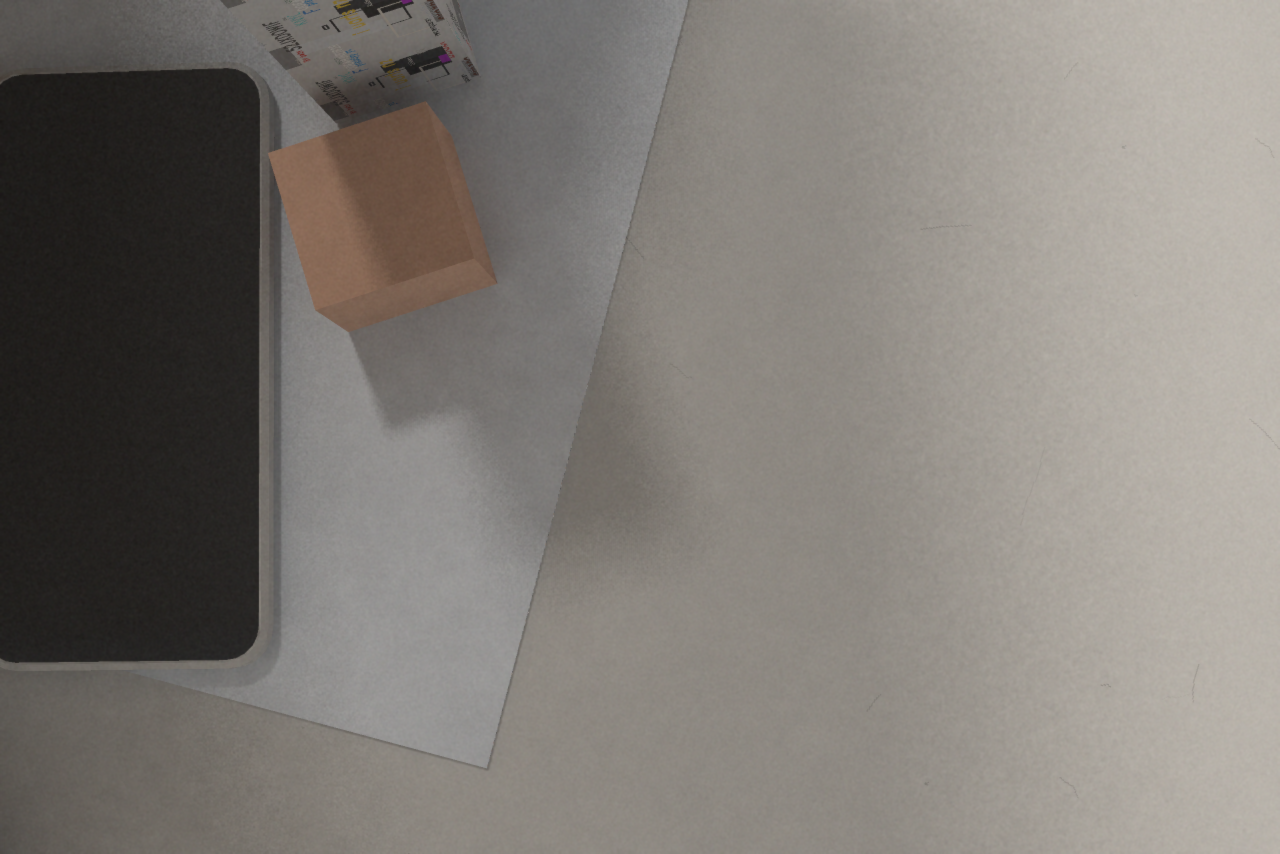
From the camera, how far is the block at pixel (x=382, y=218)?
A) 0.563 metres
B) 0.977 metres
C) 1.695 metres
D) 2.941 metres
A
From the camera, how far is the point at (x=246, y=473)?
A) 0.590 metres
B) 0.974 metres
A
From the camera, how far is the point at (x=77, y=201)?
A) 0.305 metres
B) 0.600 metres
B
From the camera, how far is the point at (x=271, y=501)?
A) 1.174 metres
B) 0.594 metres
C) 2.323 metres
B
